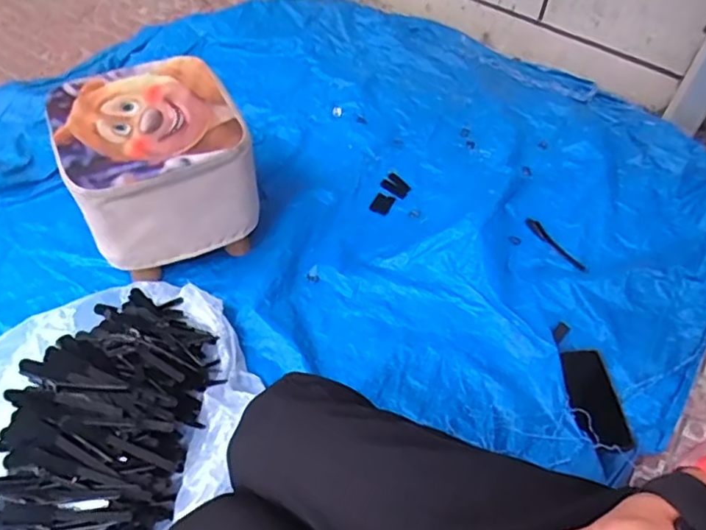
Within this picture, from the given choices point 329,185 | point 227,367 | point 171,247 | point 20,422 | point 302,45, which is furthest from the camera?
point 302,45

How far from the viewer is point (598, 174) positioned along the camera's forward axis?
3.877 feet

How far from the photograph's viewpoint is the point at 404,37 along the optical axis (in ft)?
4.525

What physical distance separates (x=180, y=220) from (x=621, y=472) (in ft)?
2.360

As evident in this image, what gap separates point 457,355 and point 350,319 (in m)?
0.183

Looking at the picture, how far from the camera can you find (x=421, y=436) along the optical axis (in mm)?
422

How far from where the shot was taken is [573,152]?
1221 millimetres

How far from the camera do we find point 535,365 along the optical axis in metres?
0.887

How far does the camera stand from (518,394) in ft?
2.840

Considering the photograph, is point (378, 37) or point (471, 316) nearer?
point (471, 316)

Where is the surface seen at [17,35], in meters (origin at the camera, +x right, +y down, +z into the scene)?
(-0.854, -0.583, 1.488)

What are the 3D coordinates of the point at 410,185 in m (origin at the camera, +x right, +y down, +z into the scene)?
(0.116, -0.159, 1.150)

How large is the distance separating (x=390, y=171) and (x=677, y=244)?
0.562 meters

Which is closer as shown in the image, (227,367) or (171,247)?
(227,367)

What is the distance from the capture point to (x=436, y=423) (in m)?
0.842

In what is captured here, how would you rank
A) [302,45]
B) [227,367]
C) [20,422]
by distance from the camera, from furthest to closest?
1. [302,45]
2. [227,367]
3. [20,422]

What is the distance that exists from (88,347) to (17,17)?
1.222m

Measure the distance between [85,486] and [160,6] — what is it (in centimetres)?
130.1

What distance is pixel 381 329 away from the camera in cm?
94.3

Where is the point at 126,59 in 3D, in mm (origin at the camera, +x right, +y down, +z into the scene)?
(-507, -458, 1300)

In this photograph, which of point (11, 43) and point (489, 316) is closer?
point (489, 316)

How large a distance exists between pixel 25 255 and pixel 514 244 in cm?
87.9

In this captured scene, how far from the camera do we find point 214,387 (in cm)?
81.1
